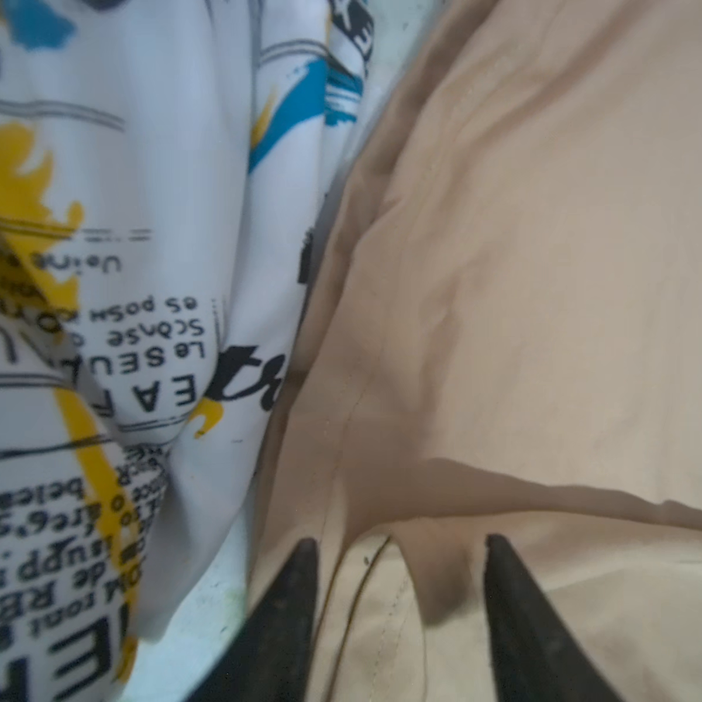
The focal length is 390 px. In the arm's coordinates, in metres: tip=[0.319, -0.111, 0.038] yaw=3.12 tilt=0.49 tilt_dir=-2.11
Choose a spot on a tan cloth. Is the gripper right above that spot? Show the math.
Tan cloth: at (661, 206)
Spot straight below the gripper: (382, 525)
Error right in the picture ≈ 0.101 m
Error up in the picture ≈ 0.092 m
Picture right, in the arm's axes = (cos(yaw), sin(yaw)) = (cos(3.12), sin(3.12)) = (-1.000, 0.022)
Picture up, in the arm's axes = (-sin(yaw), cos(yaw)) = (-0.022, -1.000)
Move = error right × picture right + error up × picture up = 0.101 × (-1.000, 0.022) + 0.092 × (-0.022, -1.000) = (-0.103, -0.090) m
Goal = tip + move = (0.319, -0.111) + (-0.103, -0.090) = (0.216, -0.201) m
Distance to move = √((-0.103)² + (-0.090)²) = 0.137 m
Lined up (within 0.02 m)? 0.137 ≥ 0.02, so no
